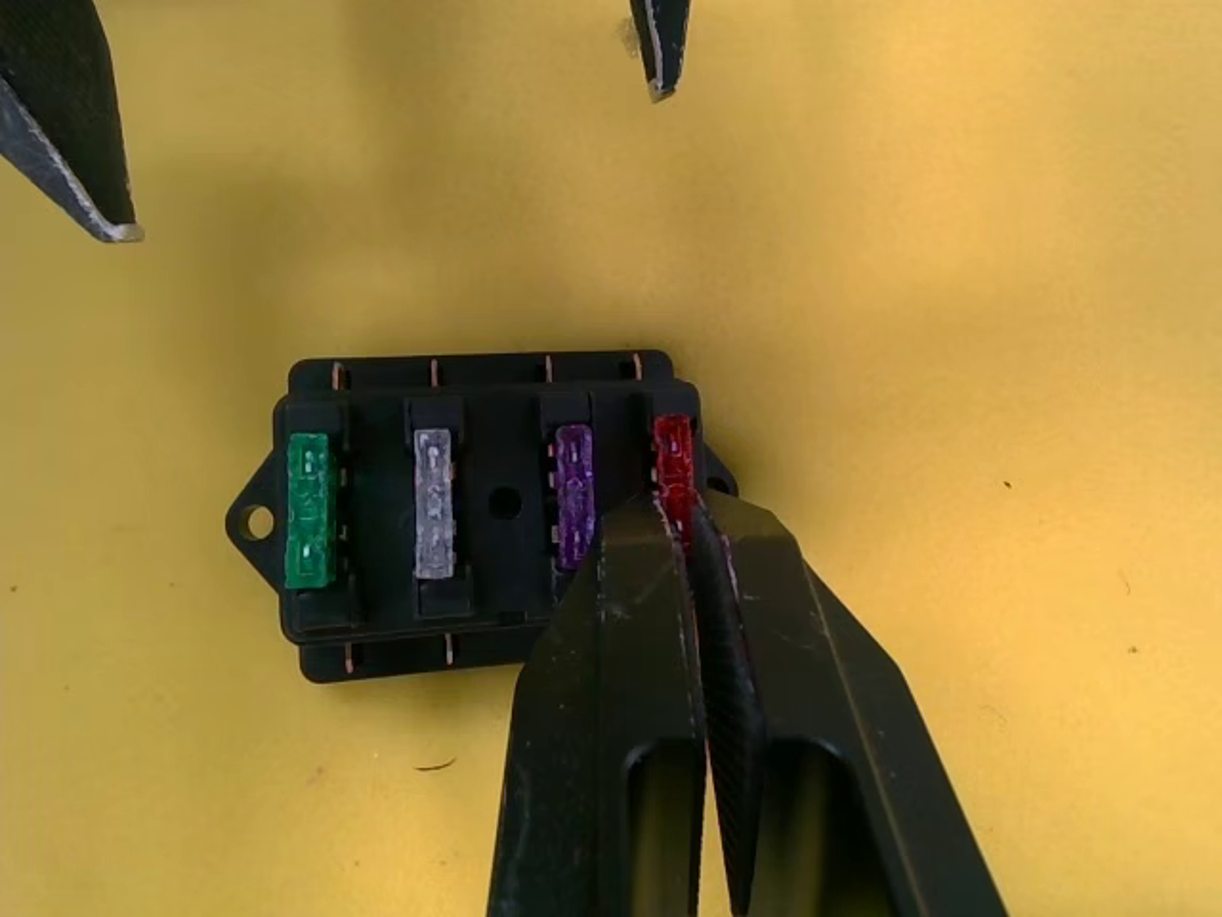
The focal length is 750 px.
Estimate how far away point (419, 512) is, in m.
0.11
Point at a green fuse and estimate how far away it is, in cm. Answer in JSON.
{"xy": [312, 463], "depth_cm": 10.9}
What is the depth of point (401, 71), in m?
0.14
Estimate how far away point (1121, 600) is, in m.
0.13
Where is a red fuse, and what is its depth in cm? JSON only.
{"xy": [673, 428], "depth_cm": 11.0}
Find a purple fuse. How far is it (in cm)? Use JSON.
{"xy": [575, 440], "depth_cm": 11.6}
